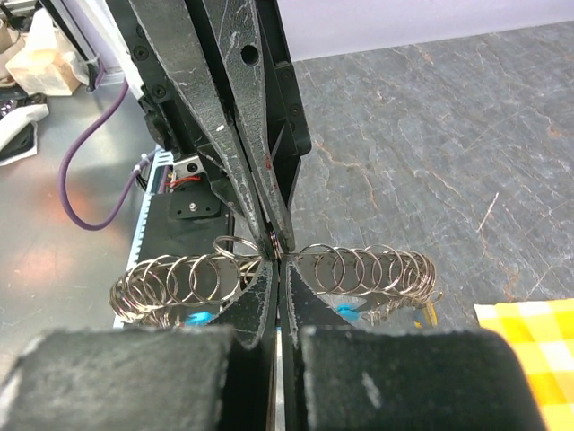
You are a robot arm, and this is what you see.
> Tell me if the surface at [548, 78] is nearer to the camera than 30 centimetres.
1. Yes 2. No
2
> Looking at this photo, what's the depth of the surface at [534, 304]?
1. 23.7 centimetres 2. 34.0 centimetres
2
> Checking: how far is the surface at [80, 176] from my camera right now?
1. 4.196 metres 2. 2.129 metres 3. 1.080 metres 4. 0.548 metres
4
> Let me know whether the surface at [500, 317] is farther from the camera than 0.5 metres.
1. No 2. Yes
1
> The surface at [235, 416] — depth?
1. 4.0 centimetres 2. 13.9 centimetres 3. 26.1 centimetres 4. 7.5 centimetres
1
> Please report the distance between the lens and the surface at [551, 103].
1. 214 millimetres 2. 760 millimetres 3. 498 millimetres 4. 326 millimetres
3
